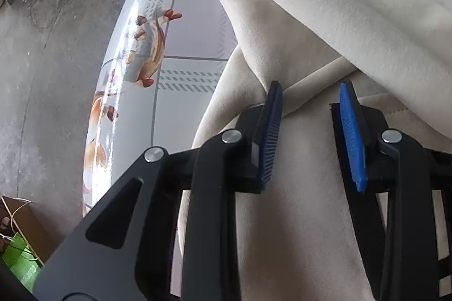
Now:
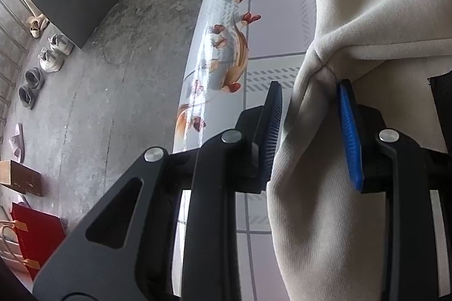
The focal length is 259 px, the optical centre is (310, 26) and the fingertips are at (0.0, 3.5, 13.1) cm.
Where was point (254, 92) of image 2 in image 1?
[164, 90]
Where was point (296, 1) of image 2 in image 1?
[218, 6]
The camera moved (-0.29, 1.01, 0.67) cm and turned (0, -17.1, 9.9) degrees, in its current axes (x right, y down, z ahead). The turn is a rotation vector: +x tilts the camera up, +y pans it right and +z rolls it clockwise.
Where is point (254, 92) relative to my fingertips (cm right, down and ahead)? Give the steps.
In image 1: (164, 90)
Lens distortion: too large to triangulate
Estimated depth ≈ 13.7 cm
Right of the camera ≈ -3.1 cm
Down from the camera ≈ 3.6 cm
Offset = (right, down, depth) - fingertips = (-3.1, 3.6, 13.7) - (0.0, 3.5, 13.1) = (-3.1, 0.1, 0.6) cm
Between the fingers? maybe
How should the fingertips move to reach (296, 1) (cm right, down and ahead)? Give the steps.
In image 1: (218, 6)
Lens distortion: small
With the camera's turn undone = (218, 6) rotated by (0, 17.1, -9.9) degrees = (297, 16)
Parallax in y = 16 - 1 = 15 px
Pixels from centre = 16 - 26 = -10 px
Depth = (focal length * move down - pixels from centre * move ahead) / parallax = (259 * 1.01 - (-10) * 0.67) / 15 = (261.59 - (-6.7)) / 15 = 268.29 / 15 = 17.9 cm
Right of the camera = (x - centre x) * depth / focal length = (296 - 310) * 17.9 / 259 = -1.0 cm
Down from the camera = (y - centre y) * depth / focal length = (1 - 26) * 17.9 / 259 = -1.7 cm
Offset = (right, down, depth) - fingertips = (-1.0, -1.7, 17.9) - (0.0, 3.5, 13.1) = (-1.0, -5.2, 4.8) cm
Between the fingers? no
